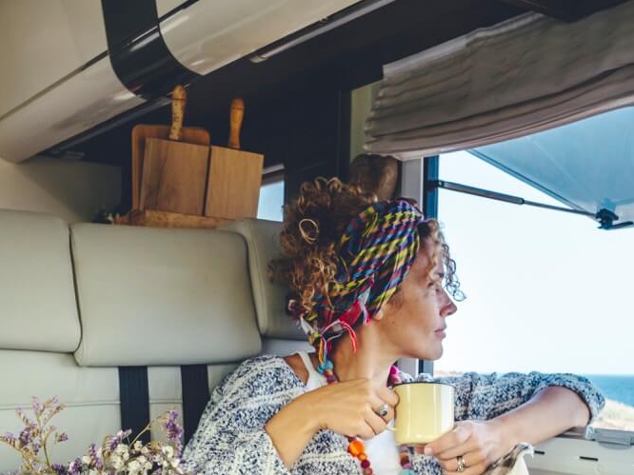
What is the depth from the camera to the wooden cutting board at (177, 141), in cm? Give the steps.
Opposite edges: (178, 86), (176, 215)
Physical span parallel to the image plane ≈ 38.3 cm
Apparent span = √((178 − 176)² + (215 − 86)²) = 129 px
Focal length ≈ 890 px
Distance = focal length × physical span / apparent span = 890 × 38.3 / 129 = 264.2 cm
